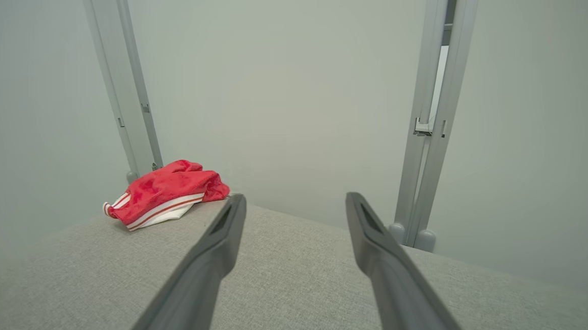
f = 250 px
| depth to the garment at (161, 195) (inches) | 17 |
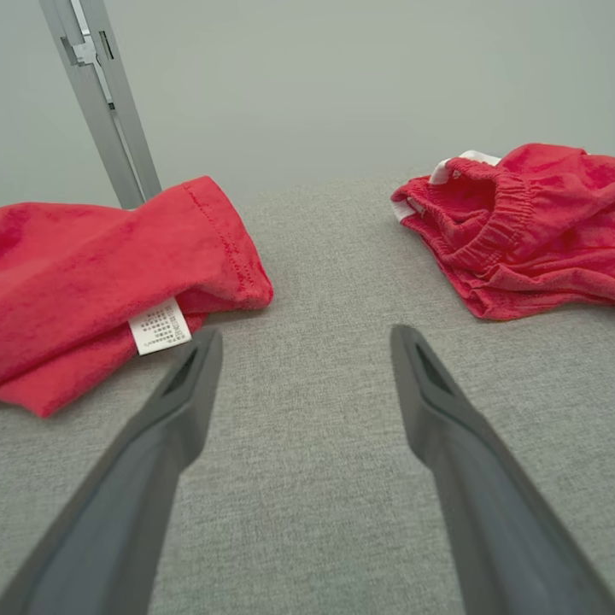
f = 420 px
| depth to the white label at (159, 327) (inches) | 8 |
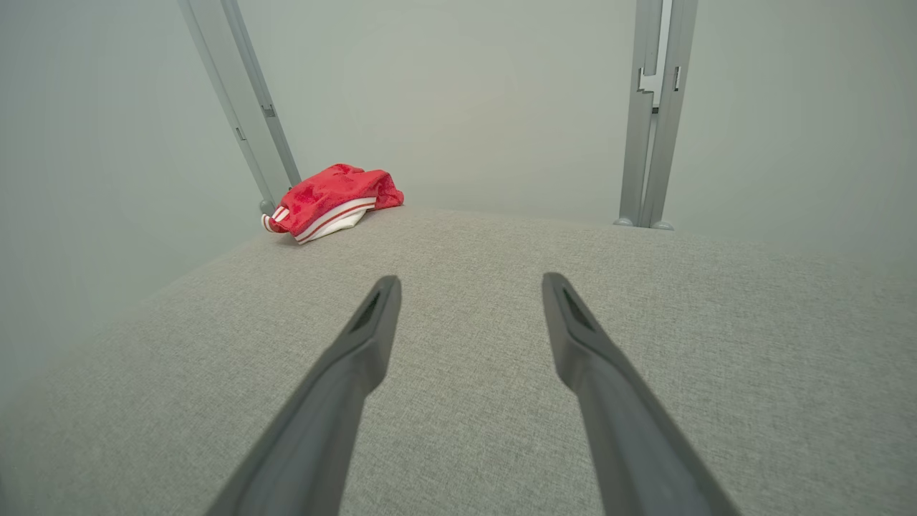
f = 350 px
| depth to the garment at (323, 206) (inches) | 19 |
